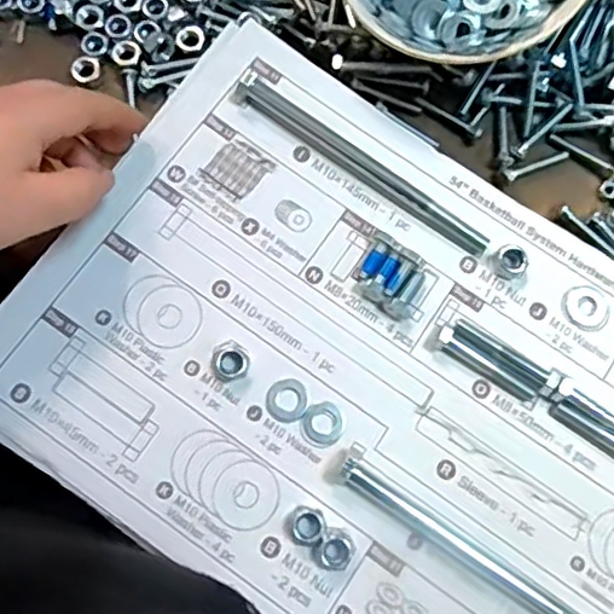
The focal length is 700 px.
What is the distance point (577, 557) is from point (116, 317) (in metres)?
0.24

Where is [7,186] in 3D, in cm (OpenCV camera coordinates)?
(-11.7, -4.7, 27.4)

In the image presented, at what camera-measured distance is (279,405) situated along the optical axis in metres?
0.34

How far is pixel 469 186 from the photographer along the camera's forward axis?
1.179ft

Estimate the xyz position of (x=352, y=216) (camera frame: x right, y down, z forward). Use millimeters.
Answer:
(23, -46, 354)

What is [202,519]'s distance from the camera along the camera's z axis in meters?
0.33

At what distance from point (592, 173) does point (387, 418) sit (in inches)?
7.24

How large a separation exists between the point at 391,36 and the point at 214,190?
118 millimetres

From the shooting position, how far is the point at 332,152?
361 millimetres

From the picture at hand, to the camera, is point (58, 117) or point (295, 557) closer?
point (58, 117)

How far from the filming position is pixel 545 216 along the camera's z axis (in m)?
0.38

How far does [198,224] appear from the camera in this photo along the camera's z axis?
13.73 inches

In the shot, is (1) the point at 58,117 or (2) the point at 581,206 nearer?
(1) the point at 58,117

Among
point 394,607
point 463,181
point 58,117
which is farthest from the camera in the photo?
point 463,181

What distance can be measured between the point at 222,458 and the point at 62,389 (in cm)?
8.2

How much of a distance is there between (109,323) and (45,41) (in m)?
0.18

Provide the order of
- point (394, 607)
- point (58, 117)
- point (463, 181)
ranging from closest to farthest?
1. point (58, 117)
2. point (394, 607)
3. point (463, 181)

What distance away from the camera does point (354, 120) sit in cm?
36.6

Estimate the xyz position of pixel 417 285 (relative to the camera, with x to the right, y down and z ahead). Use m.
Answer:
(0.055, -0.011, 0.343)

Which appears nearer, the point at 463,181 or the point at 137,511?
the point at 137,511

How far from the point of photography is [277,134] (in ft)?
1.18

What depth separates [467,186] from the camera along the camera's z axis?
359 millimetres

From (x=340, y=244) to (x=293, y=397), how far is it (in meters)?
0.08
